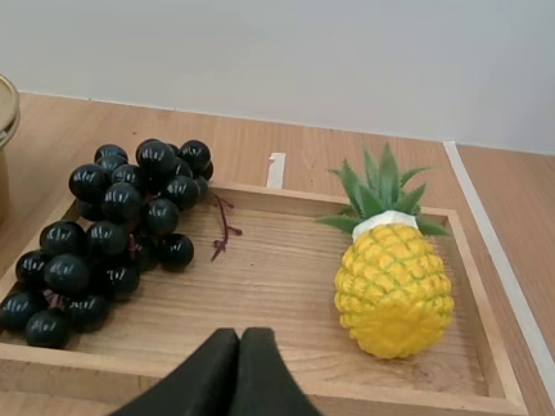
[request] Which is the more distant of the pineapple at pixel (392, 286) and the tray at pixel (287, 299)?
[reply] The tray, I'd say.
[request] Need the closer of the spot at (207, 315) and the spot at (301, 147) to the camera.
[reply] The spot at (207, 315), by the look of it.
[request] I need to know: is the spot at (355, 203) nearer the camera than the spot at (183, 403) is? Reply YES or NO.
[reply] NO.
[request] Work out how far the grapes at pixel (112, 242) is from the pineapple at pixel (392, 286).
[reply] Close to 5.5 inches.
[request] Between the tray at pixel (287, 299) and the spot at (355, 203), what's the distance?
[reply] roughly 2.8 inches
